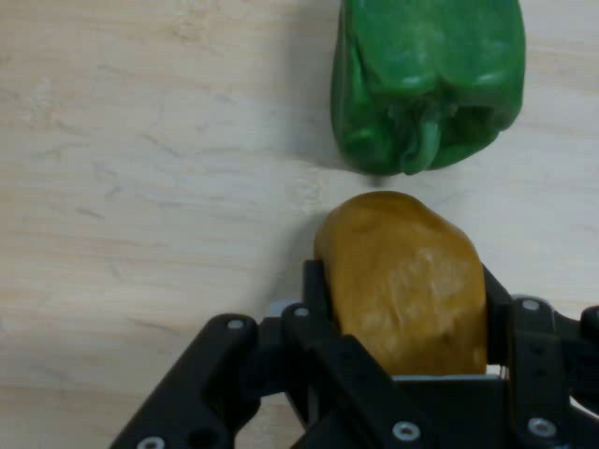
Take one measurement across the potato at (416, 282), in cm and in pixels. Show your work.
Real size ≈ 4.3 cm
Opposite edges: (329, 285), (484, 281)
Size in pixels = √((484 − 329)² + (285 − 281)²) = 155 px
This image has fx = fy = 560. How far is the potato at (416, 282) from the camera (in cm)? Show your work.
Distance from the camera = focal length × real size ÷ size in pixels = 560 × 4.3 ÷ 155 = 15.5 cm
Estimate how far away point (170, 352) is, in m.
0.194
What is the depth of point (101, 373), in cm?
19.1
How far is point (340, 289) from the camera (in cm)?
15.9
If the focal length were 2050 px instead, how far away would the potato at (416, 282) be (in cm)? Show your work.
Distance from the camera = focal length × real size ÷ size in pixels = 2050 × 4.3 ÷ 155 = 56.9 cm
